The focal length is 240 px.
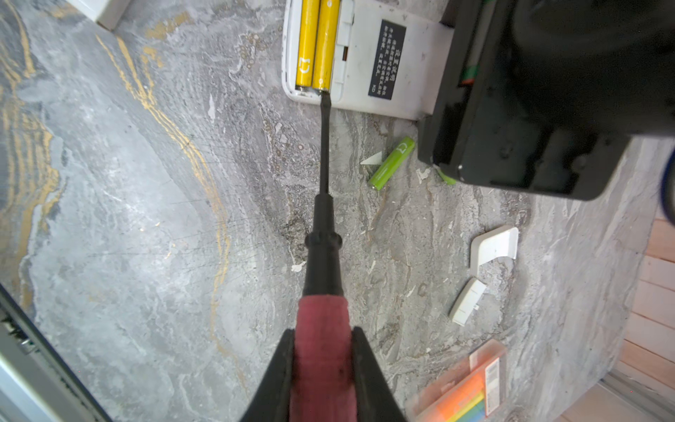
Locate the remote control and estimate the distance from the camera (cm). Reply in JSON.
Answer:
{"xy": [365, 55], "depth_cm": 13.5}

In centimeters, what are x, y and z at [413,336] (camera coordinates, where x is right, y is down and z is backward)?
(9.4, 12.3, -23.8)

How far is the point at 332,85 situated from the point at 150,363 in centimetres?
20.0

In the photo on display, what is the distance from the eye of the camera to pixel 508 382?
1.091ft

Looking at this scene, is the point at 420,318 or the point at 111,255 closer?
the point at 111,255

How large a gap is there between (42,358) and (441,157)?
0.800 feet

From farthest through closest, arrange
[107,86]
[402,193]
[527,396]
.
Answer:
[527,396], [402,193], [107,86]

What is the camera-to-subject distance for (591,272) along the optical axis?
1.120 ft

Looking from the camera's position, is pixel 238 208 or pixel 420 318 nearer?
pixel 238 208

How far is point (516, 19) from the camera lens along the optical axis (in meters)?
0.07

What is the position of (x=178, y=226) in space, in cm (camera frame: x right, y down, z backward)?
(-8.4, 1.1, -14.1)

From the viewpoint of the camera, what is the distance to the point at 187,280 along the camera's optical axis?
0.15 m

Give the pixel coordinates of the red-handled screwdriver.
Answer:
[323, 256]

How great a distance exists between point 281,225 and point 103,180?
98 mm

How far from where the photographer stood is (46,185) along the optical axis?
0.12m

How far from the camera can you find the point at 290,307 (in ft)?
0.59

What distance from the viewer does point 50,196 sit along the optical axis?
11.8cm

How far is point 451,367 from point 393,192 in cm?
22.6

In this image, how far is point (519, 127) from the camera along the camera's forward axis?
87 mm
